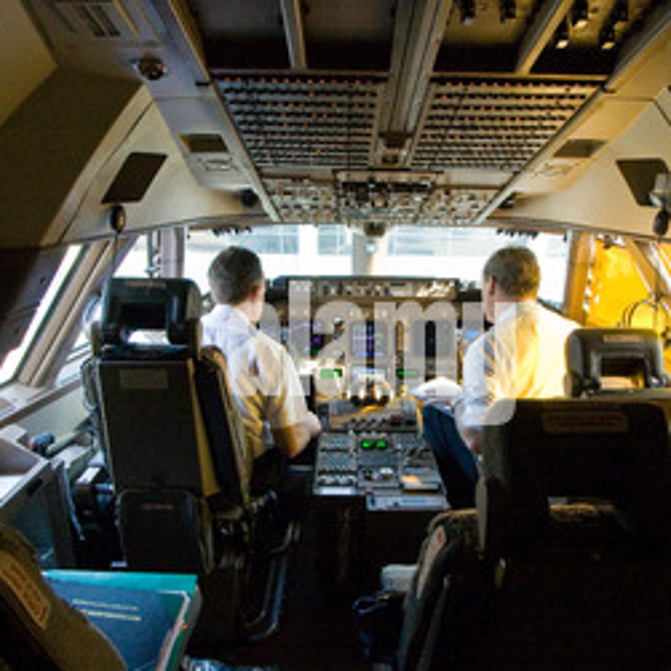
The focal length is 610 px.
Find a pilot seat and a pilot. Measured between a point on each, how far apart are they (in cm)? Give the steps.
Pilot seat: pixel (183, 458), depth ~ 184.5 cm
Pilot: pixel (498, 367), depth ~ 216.2 cm
Offset in the image plane ~ 105.4 cm
Depth offset = 216.2 - 184.5 = 31.7 cm
Distance = sqrt(offset in the image plane**2 + depth offset**2) = sqrt(105.4**2 + 31.7**2) = 110.1 cm
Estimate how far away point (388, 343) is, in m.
3.087
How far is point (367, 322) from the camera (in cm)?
308.8
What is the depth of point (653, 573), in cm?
99.5
